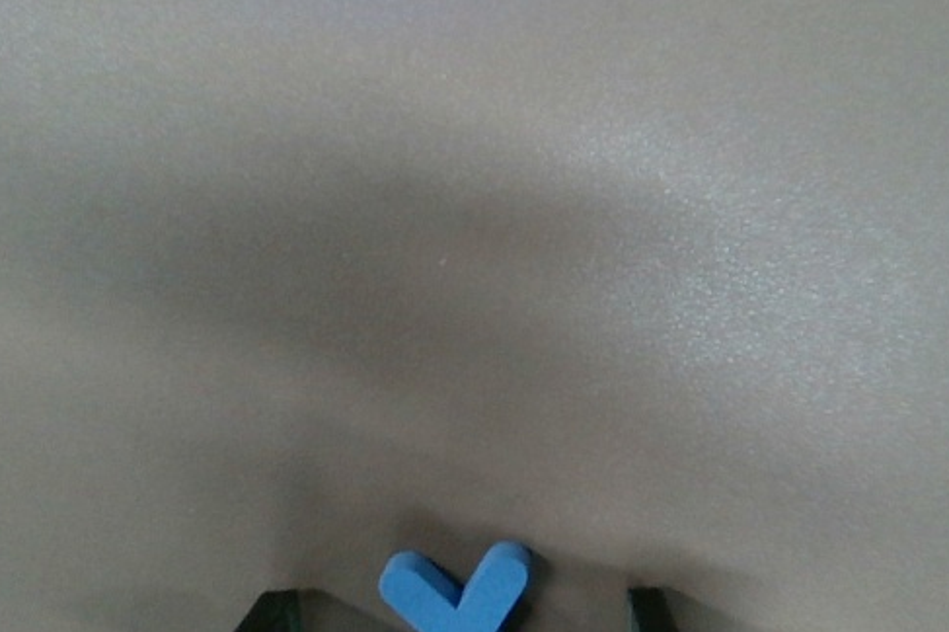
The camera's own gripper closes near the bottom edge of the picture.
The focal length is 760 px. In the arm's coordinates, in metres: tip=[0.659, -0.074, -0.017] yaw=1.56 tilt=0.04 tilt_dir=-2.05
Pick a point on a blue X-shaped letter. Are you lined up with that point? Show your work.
Blue X-shaped letter: at (458, 621)
Going straight down, the gripper lands at: (463, 617)
Error right in the image ≈ 0.001 m
Error up in the image ≈ 0.008 m
Image right, in the arm's axes = (cos(yaw), sin(yaw)) = (cos(1.56), sin(1.56)) = (0.011, 1.000)
Image up, in the arm's axes = (-sin(yaw), cos(yaw)) = (-1.000, 0.011)
Move = error right × image right + error up × image up = 0.001 × (0.011, 1.000) + 0.008 × (-1.000, 0.011) = (-0.008, 0.001) m
Goal = tip + move = (0.659, -0.074) + (-0.008, 0.001) = (0.651, -0.073) m
Distance to move = √((-0.008)² + 0.001²) = 0.008 m
Lined up (within 0.02 m)? 0.008 < 0.02, so yes
